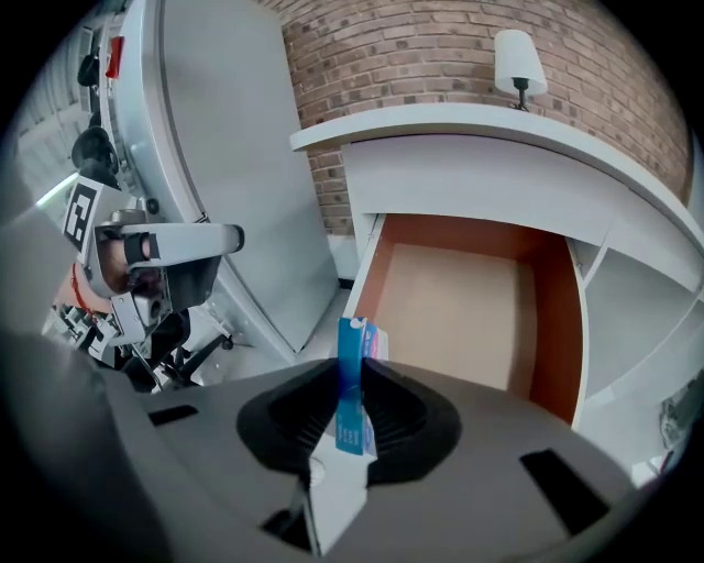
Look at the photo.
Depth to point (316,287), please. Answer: Roughly 31.5 inches.
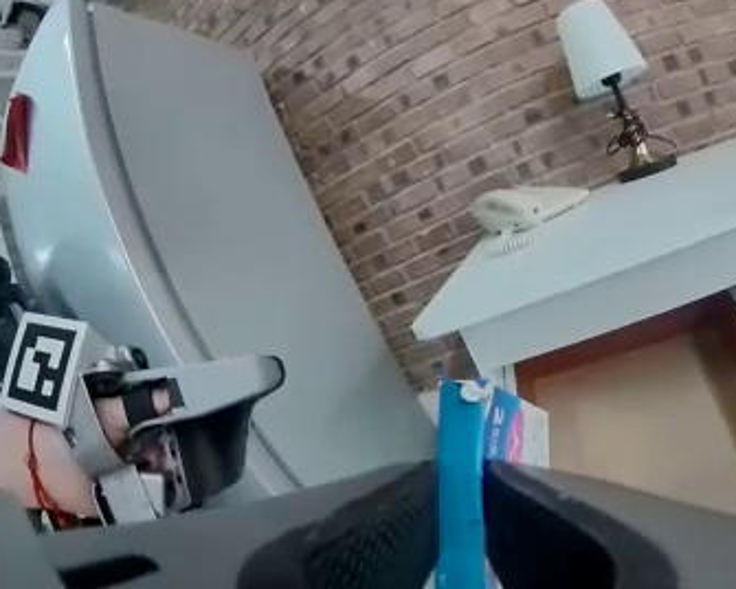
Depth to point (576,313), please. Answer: Roughly 10.7 inches.
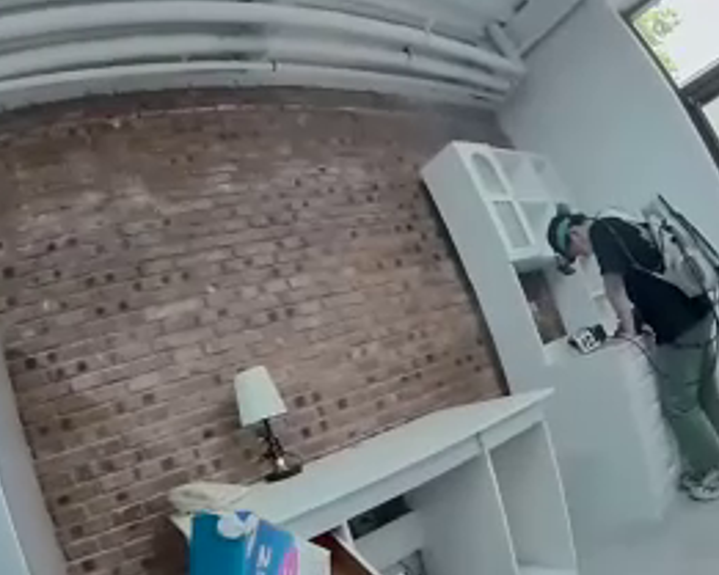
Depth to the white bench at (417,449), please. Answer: Roughly 44.2 inches.
